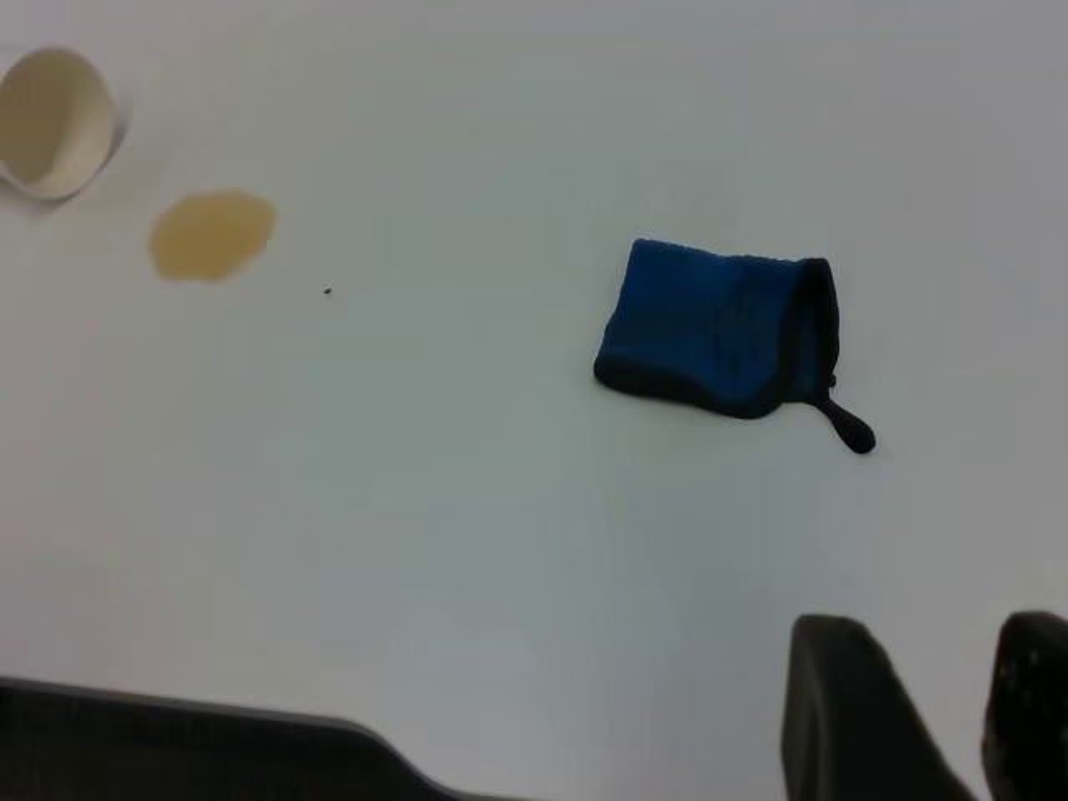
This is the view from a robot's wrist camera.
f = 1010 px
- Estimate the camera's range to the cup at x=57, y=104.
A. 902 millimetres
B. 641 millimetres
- B.
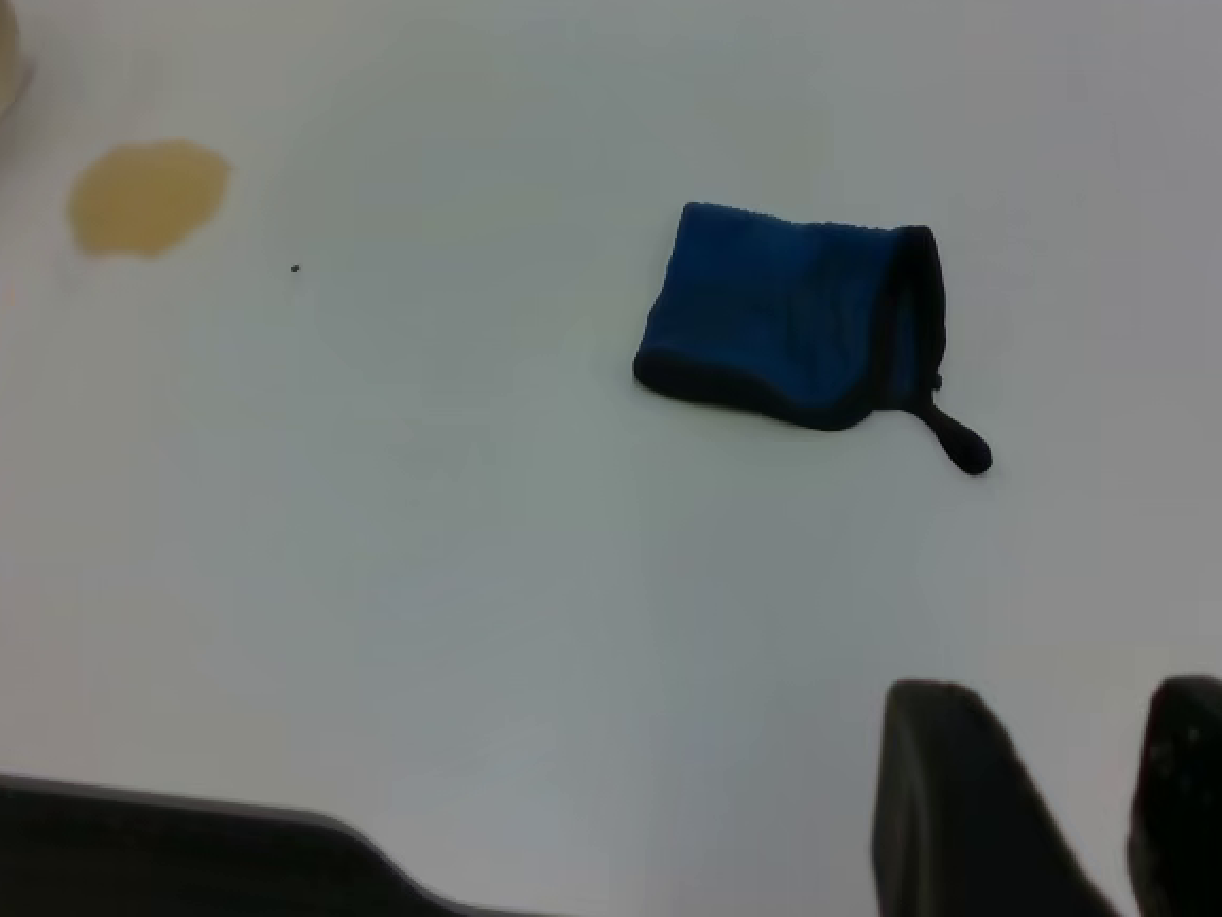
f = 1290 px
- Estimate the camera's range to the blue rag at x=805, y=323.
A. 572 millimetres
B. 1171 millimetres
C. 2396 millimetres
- A.
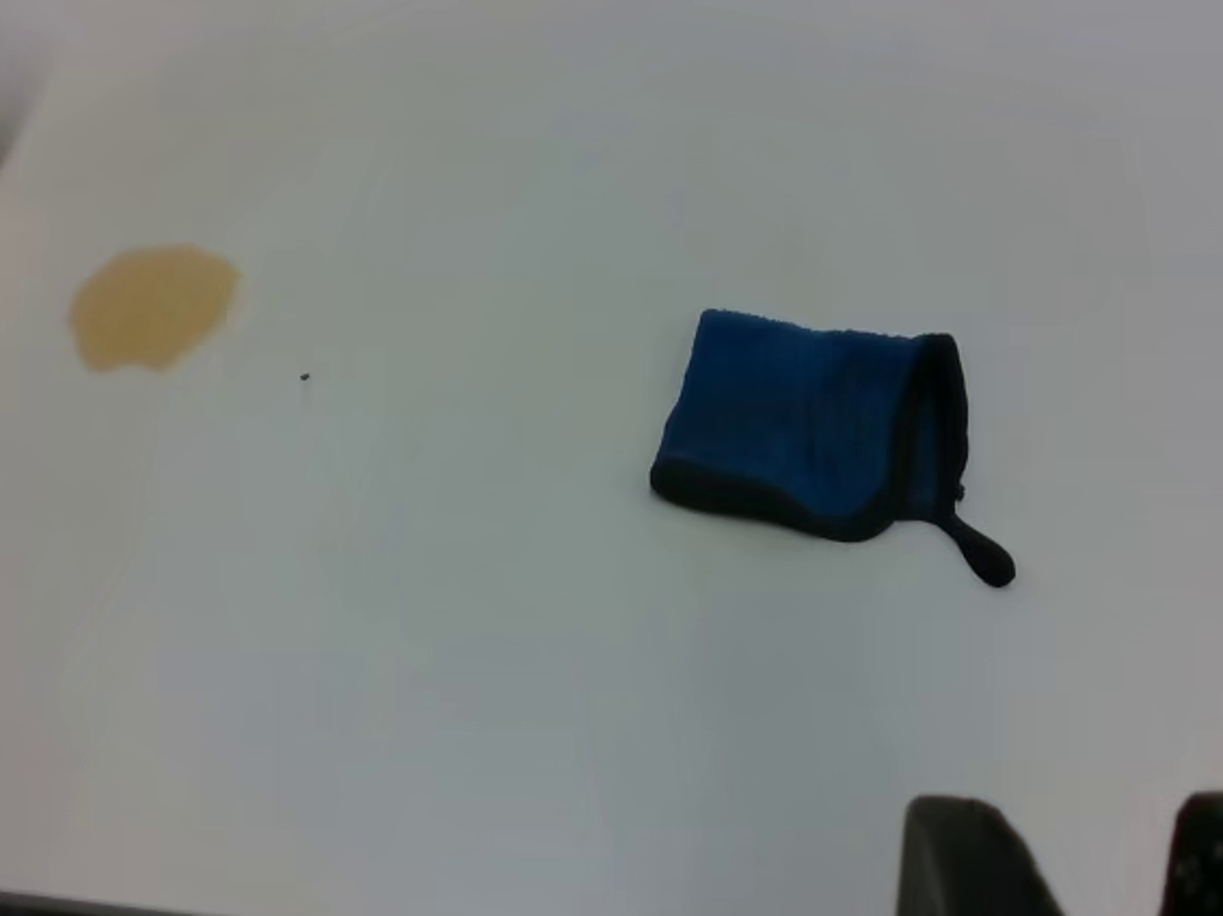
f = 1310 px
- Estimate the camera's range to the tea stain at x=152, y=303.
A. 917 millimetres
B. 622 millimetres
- B.
